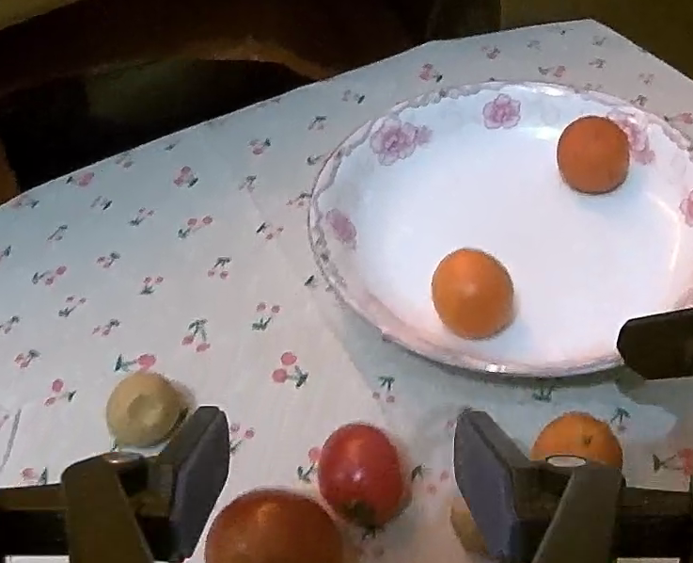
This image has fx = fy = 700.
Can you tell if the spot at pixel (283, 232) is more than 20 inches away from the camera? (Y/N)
N
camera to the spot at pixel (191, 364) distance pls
Looking through the camera, the spot at pixel (191, 364) is about 11.0 inches away.
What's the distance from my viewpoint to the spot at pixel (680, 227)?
The range from the camera to the spot at pixel (680, 227) is 11.0 inches.
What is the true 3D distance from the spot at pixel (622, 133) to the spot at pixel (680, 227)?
distance from the spot at pixel (622, 133) to the spot at pixel (680, 227) is roughly 2.1 inches
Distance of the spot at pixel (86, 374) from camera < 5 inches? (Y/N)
N
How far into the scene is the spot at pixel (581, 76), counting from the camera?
The spot at pixel (581, 76) lies at roughly 15.6 inches from the camera.
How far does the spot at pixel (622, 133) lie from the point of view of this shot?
The depth at the spot at pixel (622, 133) is 11.9 inches.
